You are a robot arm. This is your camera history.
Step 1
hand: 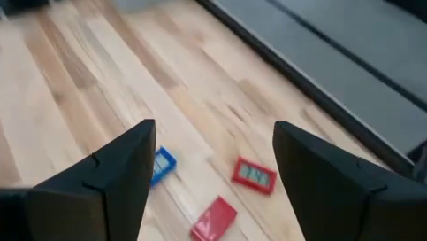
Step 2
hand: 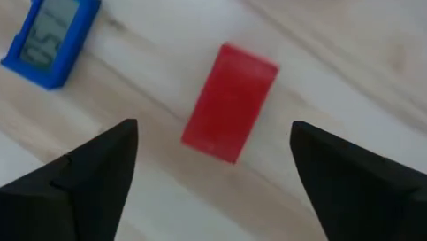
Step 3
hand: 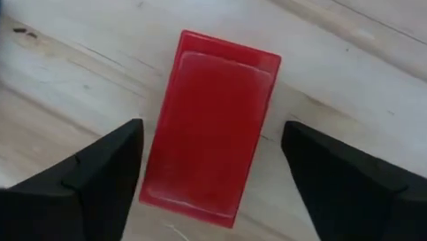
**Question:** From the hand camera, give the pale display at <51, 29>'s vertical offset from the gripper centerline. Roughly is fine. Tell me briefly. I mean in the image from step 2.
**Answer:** That's 3 cm up, gripper frame.

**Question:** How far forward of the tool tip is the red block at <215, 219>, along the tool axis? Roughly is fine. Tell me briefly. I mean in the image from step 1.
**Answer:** 20 cm in the pointing direction.

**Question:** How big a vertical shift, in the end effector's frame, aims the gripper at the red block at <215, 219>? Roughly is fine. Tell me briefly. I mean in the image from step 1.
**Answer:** Just 25 cm down.

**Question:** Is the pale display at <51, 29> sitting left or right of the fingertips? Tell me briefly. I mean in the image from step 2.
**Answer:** Left.

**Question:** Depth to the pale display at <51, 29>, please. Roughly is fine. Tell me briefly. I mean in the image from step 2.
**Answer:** About 16 cm.

